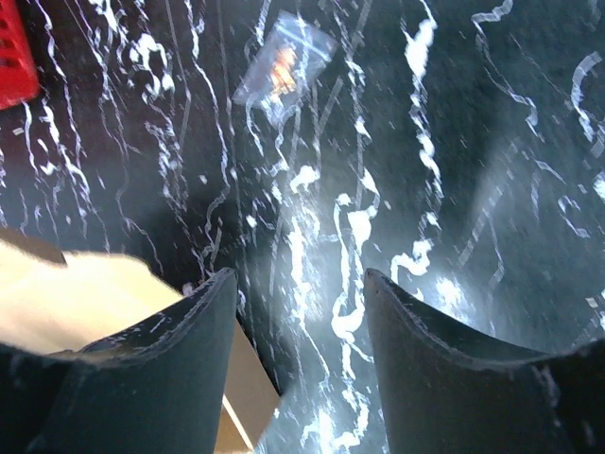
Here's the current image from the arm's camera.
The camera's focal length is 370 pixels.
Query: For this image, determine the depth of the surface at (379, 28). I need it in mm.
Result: About 212 millimeters
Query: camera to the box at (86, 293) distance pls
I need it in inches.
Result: About 8.5 inches
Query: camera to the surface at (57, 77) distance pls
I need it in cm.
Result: About 29.9 centimeters
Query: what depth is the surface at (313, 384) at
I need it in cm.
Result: About 29.1 centimeters
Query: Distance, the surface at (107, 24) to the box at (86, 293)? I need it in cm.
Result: About 19.9 centimeters
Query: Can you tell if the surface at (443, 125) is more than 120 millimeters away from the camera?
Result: Yes
